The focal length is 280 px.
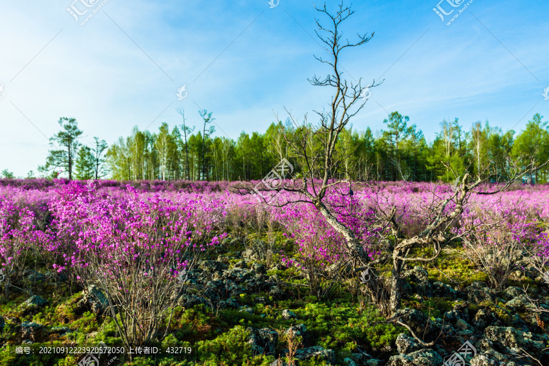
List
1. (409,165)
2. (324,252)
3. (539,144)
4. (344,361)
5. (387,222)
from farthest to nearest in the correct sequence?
1. (409,165)
2. (539,144)
3. (324,252)
4. (387,222)
5. (344,361)

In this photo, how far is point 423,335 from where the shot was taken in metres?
3.53

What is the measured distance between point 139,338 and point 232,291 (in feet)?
5.66

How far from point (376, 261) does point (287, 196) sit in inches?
225

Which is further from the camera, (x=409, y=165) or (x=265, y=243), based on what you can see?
(x=409, y=165)

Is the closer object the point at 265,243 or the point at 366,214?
the point at 366,214

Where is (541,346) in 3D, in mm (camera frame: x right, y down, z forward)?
(3369, 2068, 3525)

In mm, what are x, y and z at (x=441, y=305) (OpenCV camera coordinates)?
(2668, 1948, 4449)

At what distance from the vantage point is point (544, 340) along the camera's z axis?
12.3ft

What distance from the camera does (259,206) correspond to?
8422 millimetres

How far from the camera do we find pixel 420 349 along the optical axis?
319 centimetres

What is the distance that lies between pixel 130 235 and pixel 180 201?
4.42 meters

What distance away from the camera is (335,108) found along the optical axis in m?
3.73

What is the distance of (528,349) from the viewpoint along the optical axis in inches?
138

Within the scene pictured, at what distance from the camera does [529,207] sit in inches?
343

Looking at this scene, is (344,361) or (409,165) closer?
(344,361)

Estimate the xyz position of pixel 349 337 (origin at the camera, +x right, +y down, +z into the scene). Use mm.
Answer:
(923, 1902, 3449)

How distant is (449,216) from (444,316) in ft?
5.59

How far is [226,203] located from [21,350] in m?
6.26

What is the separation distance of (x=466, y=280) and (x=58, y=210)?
788 cm

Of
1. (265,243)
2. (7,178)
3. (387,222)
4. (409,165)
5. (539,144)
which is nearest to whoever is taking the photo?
(387,222)

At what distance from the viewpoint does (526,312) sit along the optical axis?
14.4ft

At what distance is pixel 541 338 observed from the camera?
3.78 metres
